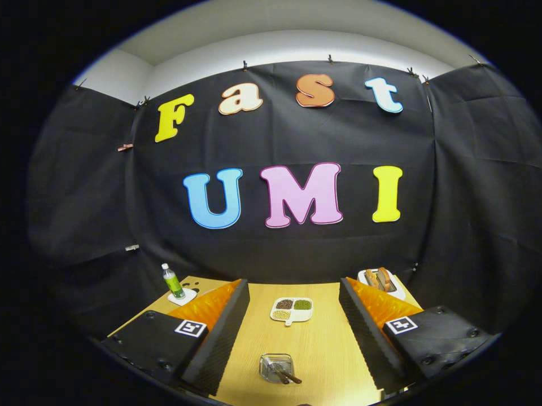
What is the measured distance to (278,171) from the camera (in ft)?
2.758

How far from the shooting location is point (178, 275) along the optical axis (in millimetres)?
995

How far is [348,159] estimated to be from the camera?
2.576ft

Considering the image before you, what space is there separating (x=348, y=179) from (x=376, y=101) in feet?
1.825

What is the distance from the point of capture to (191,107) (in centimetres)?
89.9

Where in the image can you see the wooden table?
(324, 349)

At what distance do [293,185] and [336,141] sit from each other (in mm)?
318

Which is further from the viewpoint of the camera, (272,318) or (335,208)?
(335,208)

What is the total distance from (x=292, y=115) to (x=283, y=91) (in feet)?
0.633

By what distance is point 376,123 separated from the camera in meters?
0.746

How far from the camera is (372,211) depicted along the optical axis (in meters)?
0.783

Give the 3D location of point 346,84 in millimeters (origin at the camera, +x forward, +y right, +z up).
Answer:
(752, 382, 758)

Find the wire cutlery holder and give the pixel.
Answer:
(276,367)

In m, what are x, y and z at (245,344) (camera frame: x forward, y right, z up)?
(0.416, -0.104, -0.514)

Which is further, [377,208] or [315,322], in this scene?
[377,208]

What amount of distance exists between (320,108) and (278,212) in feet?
2.076

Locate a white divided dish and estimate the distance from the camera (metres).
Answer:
(291,310), 0.584 metres

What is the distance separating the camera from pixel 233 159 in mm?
874

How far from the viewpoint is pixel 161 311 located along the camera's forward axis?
57.7 centimetres

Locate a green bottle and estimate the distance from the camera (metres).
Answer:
(173, 281), 0.689 metres

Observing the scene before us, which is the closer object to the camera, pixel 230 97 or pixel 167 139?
pixel 230 97
